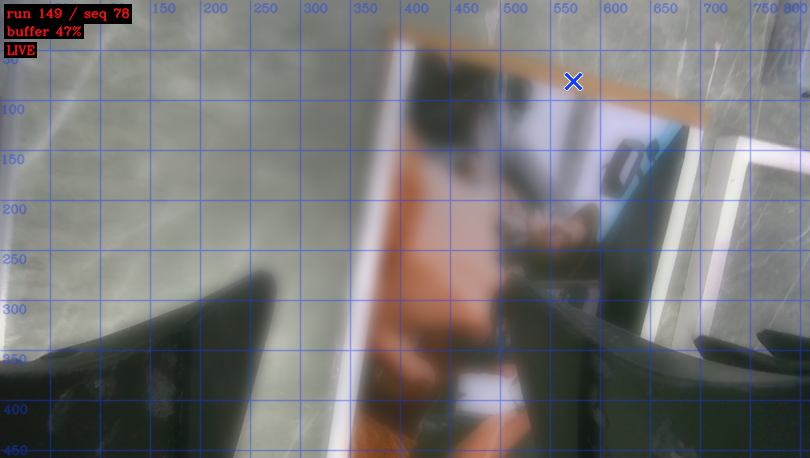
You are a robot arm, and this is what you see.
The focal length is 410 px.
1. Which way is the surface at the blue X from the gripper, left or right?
right
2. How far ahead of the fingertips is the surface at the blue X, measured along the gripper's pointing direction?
22.0 centimetres
